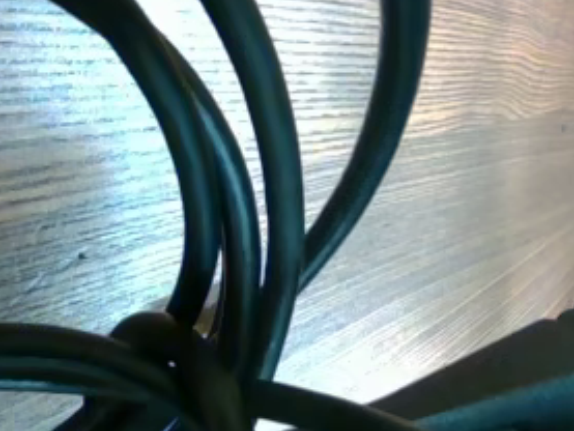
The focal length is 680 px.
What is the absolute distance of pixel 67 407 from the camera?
0.163m

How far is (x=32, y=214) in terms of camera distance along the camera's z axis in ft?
0.454

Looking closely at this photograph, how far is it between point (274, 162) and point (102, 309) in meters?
0.089

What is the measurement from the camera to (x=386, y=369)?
14.13 inches

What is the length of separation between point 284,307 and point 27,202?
2.50 inches

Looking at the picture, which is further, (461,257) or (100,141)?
(461,257)

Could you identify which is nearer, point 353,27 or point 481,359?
point 481,359

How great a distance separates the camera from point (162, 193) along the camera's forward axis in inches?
6.71

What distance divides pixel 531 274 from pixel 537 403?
0.492m

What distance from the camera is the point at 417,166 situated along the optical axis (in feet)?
0.989

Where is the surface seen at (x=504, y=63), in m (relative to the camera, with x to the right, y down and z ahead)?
(0.108, -0.075, 0.350)

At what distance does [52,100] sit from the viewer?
0.135m

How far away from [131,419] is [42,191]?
5.5 centimetres

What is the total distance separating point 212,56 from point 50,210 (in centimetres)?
5.7

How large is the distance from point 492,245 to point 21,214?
36.6 centimetres

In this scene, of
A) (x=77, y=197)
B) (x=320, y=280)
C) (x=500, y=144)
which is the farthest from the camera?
(x=500, y=144)

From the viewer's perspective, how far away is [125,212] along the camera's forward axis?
161 mm

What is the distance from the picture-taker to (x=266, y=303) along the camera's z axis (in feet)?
0.346

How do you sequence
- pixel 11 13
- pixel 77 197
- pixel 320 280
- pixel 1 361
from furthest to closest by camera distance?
pixel 320 280 → pixel 77 197 → pixel 11 13 → pixel 1 361

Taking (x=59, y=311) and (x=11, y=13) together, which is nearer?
(x=11, y=13)

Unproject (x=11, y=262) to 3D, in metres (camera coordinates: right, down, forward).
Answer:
(-0.058, 0.010, 0.137)

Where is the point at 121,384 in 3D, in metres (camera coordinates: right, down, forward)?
(-0.026, 0.027, 0.103)

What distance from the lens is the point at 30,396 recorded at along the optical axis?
0.500 feet
